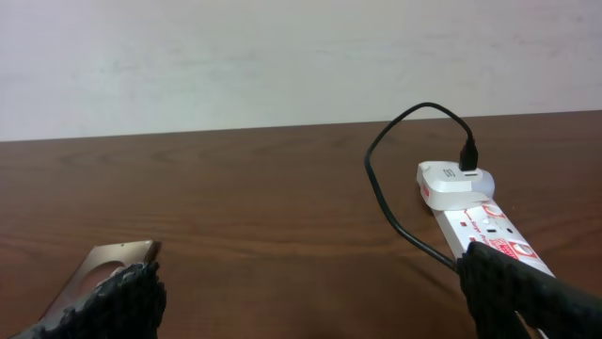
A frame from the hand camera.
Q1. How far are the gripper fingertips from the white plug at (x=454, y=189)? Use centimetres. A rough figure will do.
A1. Around 27 cm to the white plug at (x=454, y=189).

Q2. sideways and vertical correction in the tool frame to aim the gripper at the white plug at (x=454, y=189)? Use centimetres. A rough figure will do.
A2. It's 16 cm to the right and 8 cm down in the gripper's frame.

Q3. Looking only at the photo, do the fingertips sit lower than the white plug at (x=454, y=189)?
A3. Yes.

